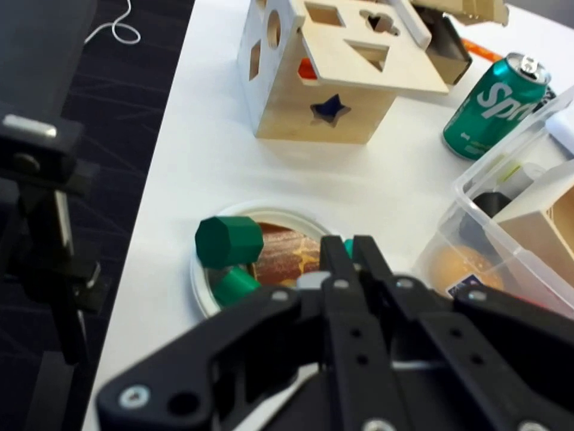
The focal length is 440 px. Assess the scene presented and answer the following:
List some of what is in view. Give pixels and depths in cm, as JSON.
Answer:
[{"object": "wooden box", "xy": [544, 194], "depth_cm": 39.4}, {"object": "wooden shape sorter", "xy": [293, 117], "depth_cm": 47.0}, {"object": "small white bowl", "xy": [272, 213], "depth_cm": 41.0}]

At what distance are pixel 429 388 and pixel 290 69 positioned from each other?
37.2 centimetres

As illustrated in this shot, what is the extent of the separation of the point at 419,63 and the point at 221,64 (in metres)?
0.247

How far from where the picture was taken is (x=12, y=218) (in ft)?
0.611

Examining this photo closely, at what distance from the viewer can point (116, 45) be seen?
181.8 cm

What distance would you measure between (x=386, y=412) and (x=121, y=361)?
27.6cm

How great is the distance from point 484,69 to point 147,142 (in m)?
1.146

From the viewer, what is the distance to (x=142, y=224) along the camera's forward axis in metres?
0.375

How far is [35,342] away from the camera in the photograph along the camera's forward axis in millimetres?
1041

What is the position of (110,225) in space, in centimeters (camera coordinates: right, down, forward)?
(-53.2, 3.0, 130.1)

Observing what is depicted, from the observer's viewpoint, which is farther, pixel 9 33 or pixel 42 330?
pixel 42 330

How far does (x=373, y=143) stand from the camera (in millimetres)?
540

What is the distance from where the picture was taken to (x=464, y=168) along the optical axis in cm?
56.6

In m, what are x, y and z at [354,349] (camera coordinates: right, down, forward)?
(0.014, 0.028, 0.093)

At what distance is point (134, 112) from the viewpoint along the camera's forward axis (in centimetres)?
161.7

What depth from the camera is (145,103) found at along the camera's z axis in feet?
5.454

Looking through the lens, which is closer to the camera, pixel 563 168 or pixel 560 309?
pixel 560 309

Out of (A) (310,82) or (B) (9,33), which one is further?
(A) (310,82)
